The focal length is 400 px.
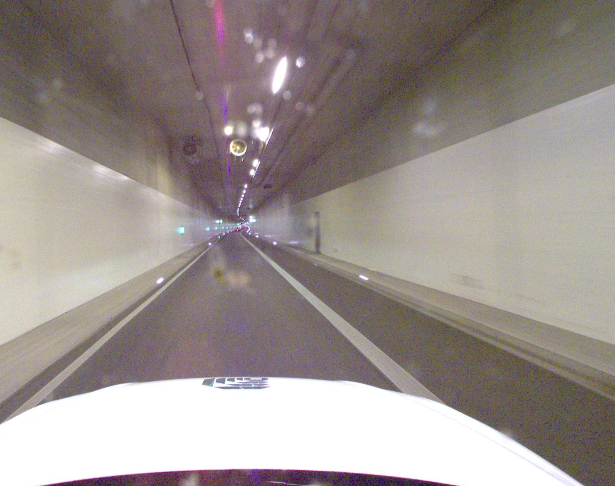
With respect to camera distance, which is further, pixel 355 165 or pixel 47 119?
pixel 355 165

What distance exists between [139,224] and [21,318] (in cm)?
743

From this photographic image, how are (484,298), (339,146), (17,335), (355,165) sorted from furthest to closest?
(339,146)
(355,165)
(484,298)
(17,335)

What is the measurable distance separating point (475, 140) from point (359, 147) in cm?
679

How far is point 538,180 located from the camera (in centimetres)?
658

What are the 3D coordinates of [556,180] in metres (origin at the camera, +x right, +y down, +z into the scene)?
(3.29, -0.86, 6.26)

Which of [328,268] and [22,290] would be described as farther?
[328,268]

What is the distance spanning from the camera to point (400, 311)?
25.0 ft

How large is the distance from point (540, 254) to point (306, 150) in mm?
13770

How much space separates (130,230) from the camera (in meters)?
11.1

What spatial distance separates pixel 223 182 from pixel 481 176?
25695 millimetres

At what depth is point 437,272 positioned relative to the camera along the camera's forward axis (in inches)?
380

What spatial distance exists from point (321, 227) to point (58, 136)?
50.5 ft

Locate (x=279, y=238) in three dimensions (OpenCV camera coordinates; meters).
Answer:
(-3.00, -0.43, 39.21)

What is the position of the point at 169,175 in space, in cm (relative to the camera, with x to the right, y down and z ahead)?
(-689, -328, 1891)

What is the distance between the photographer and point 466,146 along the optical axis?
325 inches

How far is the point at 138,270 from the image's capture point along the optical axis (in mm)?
11958

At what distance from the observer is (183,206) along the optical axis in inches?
936

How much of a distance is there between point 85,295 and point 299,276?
22.1 ft

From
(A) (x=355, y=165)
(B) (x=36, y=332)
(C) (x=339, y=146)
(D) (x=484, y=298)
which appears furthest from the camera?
(C) (x=339, y=146)

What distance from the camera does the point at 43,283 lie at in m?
5.75

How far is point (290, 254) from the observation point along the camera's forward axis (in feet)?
74.1
